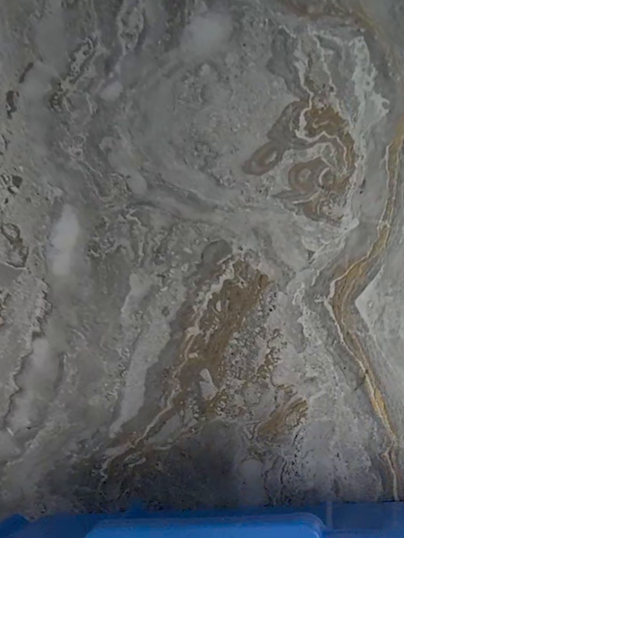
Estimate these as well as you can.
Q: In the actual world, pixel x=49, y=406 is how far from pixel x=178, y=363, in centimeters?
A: roughly 7.1 centimeters
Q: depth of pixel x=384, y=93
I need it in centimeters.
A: roughly 29.9 centimeters
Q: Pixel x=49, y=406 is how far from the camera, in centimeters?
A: roughly 31.8 centimeters
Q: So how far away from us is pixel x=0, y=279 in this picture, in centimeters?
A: roughly 32.7 centimeters
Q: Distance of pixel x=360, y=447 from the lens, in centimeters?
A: roughly 28.6 centimeters
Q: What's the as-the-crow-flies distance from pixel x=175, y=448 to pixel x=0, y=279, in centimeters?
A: roughly 11.9 centimeters
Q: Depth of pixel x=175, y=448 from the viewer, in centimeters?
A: roughly 30.4 centimeters
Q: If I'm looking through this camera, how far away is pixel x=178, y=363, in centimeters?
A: roughly 30.7 centimeters
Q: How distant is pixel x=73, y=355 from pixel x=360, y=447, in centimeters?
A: roughly 15.1 centimeters
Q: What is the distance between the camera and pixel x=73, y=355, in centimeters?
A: roughly 31.8 centimeters
